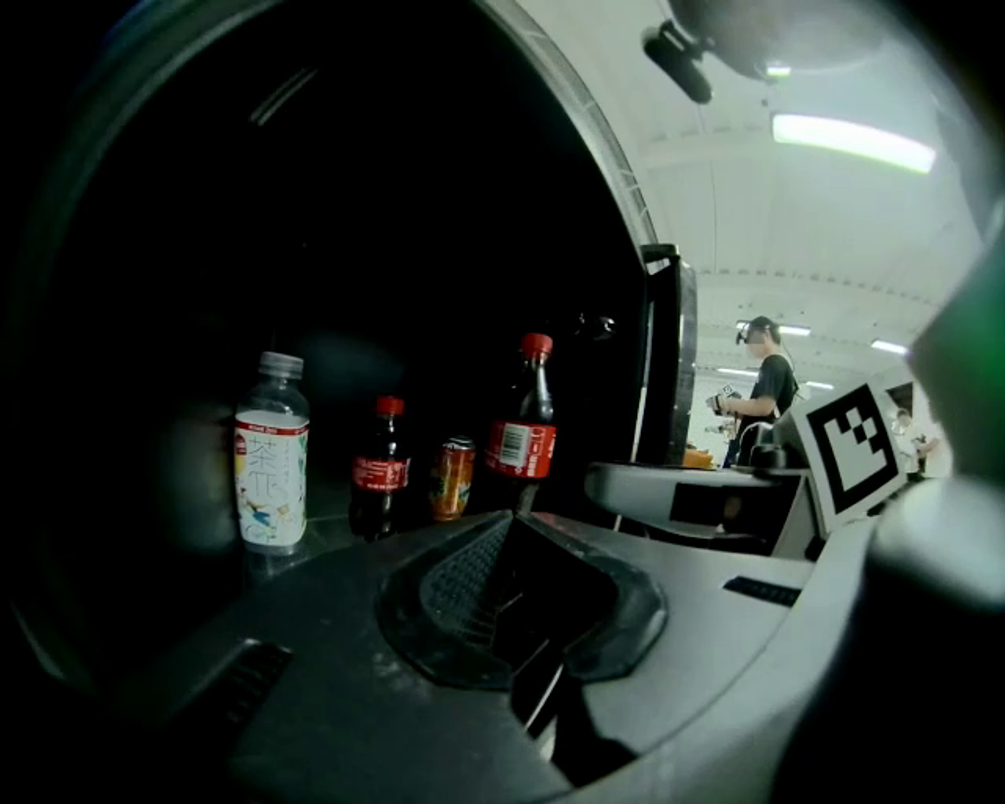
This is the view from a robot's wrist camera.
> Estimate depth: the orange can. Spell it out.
thirty-one centimetres
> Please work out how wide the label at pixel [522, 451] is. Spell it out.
six centimetres
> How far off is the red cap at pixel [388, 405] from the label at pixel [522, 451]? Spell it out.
fifteen centimetres
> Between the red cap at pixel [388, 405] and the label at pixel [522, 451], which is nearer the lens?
the label
